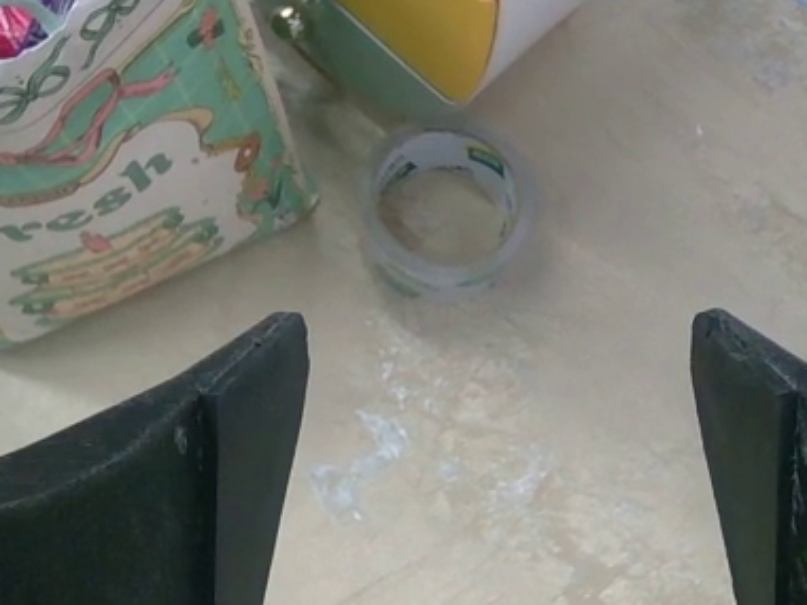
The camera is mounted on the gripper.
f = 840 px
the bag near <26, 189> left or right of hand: left
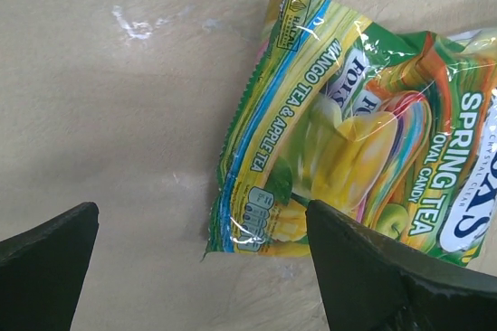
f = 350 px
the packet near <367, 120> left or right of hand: right
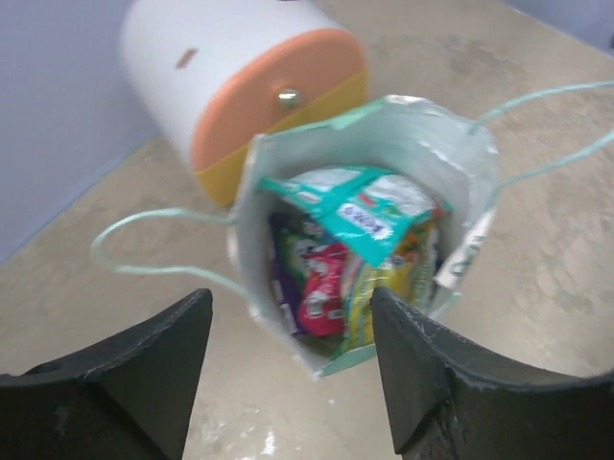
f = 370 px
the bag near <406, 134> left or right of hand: right
